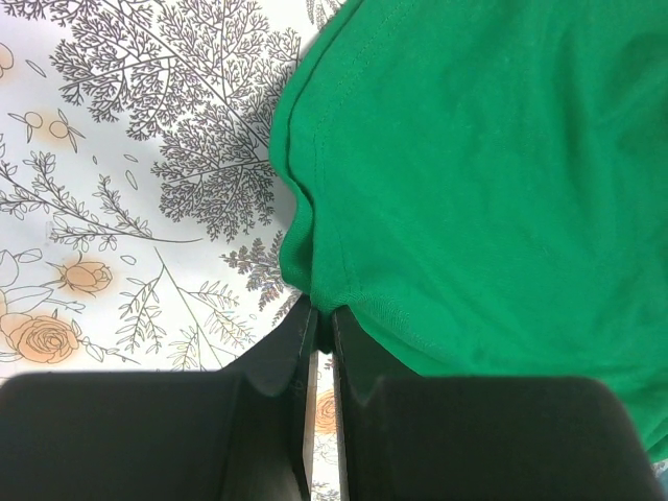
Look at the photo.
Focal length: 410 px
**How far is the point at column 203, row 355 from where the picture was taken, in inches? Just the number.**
9.0

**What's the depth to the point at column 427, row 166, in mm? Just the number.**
226

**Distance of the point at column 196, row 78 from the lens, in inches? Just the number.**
6.9

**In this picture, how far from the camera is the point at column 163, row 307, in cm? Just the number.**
21.0

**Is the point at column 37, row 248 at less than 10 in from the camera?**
yes

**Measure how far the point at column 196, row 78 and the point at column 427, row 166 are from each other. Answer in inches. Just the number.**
5.0

